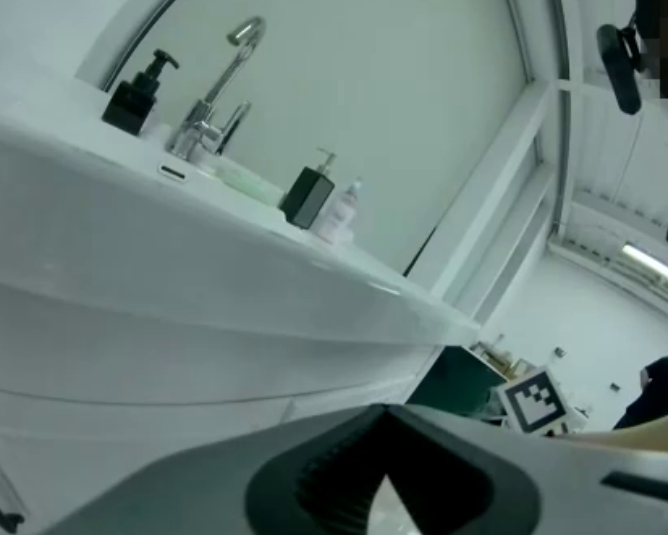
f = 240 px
<question>Is it the spot at x=290, y=450 or the spot at x=361, y=370 that's farther from the camera?</question>
<answer>spot at x=361, y=370</answer>
<question>Let me know how far beyond the spot at x=224, y=235 the spot at x=597, y=244 sits along the viewing direction. Use feet. Just the number.</question>
<answer>7.4</answer>
<question>Compute the norm of the vector from the spot at x=489, y=238 to the spot at x=473, y=298. Use feet. Just the number.</question>
<answer>2.0</answer>
<question>Which is at less depth: the spot at x=473, y=298 or the spot at x=455, y=273?</question>
<answer>spot at x=455, y=273</answer>
<question>Check: the spot at x=489, y=238 nearer than 3 feet to camera? True or false?</question>
<answer>False.</answer>
